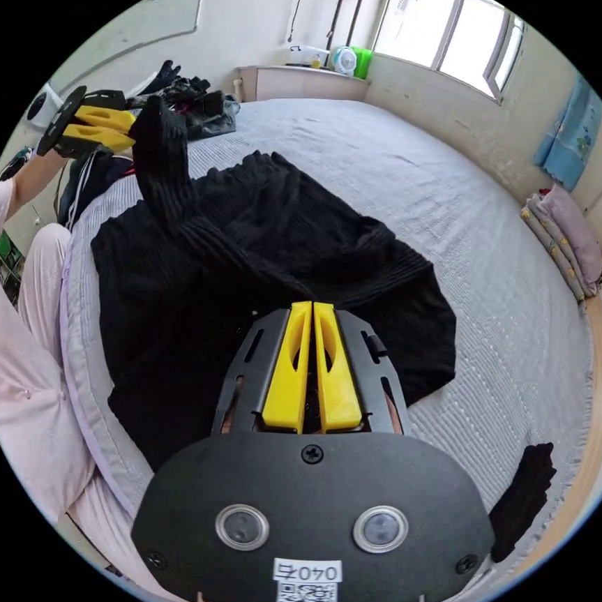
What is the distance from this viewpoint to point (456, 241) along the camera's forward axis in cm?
28.6

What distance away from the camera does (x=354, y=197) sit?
299 millimetres

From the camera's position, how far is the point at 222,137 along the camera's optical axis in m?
0.40

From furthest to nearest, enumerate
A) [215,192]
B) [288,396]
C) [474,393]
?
[215,192]
[474,393]
[288,396]

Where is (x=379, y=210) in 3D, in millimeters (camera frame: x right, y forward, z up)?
(129, 291, 152)

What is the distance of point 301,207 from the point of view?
0.831 feet

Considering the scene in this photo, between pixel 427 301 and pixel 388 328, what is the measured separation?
67 millimetres

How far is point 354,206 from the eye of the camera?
0.28 metres

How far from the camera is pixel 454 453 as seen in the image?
0.422 feet

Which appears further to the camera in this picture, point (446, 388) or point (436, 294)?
point (436, 294)

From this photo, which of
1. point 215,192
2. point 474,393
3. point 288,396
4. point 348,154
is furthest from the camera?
point 348,154

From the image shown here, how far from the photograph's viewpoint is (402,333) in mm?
184

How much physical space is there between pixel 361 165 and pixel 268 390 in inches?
18.85

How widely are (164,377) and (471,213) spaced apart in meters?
0.68

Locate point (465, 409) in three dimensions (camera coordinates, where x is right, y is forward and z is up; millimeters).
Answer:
(186, 153, -125)

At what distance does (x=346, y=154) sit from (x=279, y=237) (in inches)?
14.14

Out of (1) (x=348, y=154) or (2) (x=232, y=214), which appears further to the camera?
(1) (x=348, y=154)

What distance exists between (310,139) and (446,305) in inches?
20.42

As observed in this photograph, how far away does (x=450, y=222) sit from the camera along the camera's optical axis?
1.035 feet

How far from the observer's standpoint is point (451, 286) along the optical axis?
0.23 meters

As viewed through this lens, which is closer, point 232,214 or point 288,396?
point 288,396

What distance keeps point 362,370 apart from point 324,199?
266mm

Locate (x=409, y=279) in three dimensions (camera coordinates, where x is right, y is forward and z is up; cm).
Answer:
(12.3, 20.2, 2.5)
